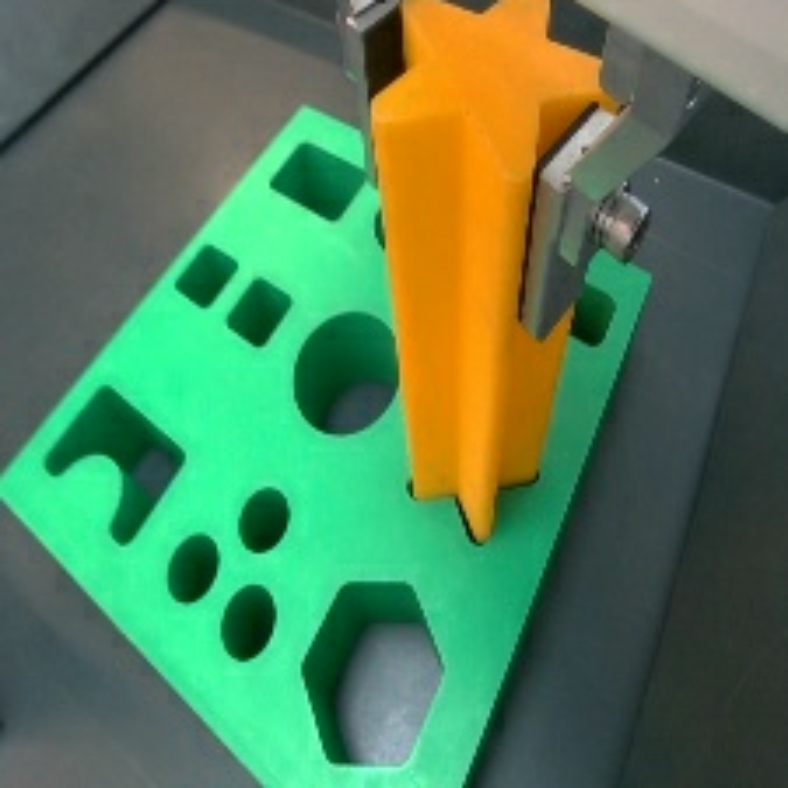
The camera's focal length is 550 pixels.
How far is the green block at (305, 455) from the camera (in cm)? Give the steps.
Real span ~ 23.2 cm
Opposite edges: (102, 356), (542, 571)
Span in the image = sqrt((542 - 102)**2 + (571 - 356)**2) = 490 px
Distance from the camera = focal length * real span / span in the image = 550 * 23.2 / 490 = 26.0 cm
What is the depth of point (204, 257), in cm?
31.1
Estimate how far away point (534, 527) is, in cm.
22.8
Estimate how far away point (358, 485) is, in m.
0.241
